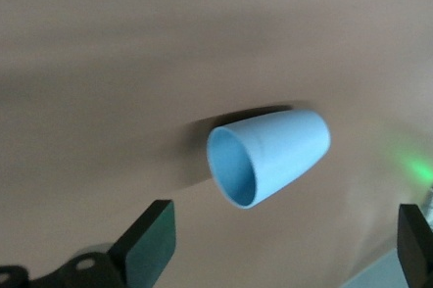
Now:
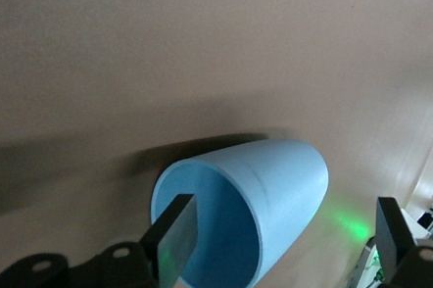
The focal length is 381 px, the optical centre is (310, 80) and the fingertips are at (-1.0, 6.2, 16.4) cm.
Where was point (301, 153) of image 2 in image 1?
[303, 122]
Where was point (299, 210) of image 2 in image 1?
[296, 159]
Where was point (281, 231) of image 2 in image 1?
[276, 172]
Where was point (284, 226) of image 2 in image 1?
[279, 170]
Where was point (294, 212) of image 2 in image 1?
[291, 160]
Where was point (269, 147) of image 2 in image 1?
[279, 118]
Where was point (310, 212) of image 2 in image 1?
[307, 163]
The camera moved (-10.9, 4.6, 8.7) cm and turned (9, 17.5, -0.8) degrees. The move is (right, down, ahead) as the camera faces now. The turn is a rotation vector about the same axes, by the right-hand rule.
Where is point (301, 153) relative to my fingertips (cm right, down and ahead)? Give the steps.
In image 1: (303, 122)
Lens distortion: small
With the camera's turn undone = (303, 122) rotated by (-9, -17.5, 0.8) degrees = (179, 188)
Parallax in x = 179 - 301 = -122 px
Pixels from centre = 179 - 310 = -131 px
Depth = (focal length * move right - pixels from centre * move ahead) / parallax = (381 * (-10.9) - (-131) * 8.7) / (-122) = (-4152.9 - (-1139.7)) / (-122) = -3013.2 / (-122) = 24.7 cm
Right of the camera = (x - centre x) * depth / focal length = (301 - 310) * 24.7 / 381 = -0.6 cm
Down from the camera = (y - centre y) * depth / focal length = (153 - 80) * 24.7 / 381 = 4.7 cm
Offset = (right, down, depth) - fingertips = (-0.6, 4.7, 24.7) - (-1.0, 6.2, 16.4) = (0.4, -1.5, 8.3) cm
Between the fingers? no
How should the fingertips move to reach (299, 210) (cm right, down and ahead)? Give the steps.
In image 1: (296, 159)
Lens distortion: small
With the camera's turn undone = (296, 159) rotated by (-9, -17.5, 0.8) degrees = (169, 231)
Parallax in x = 169 - 299 = -130 px
Pixels from centre = 169 - 310 = -141 px
Depth = (focal length * move right - pixels from centre * move ahead) / parallax = (381 * (-10.9) - (-141) * 8.7) / (-130) = (-4152.9 - (-1226.7)) / (-130) = -2926.2 / (-130) = 22.5 cm
Right of the camera = (x - centre x) * depth / focal length = (299 - 310) * 22.5 / 381 = -0.6 cm
Down from the camera = (y - centre y) * depth / focal length = (210 - 80) * 22.5 / 381 = 7.7 cm
Offset = (right, down, depth) - fingertips = (-0.6, 7.7, 22.5) - (-1.0, 6.2, 16.4) = (0.4, 1.5, 6.1) cm
Between the fingers? no
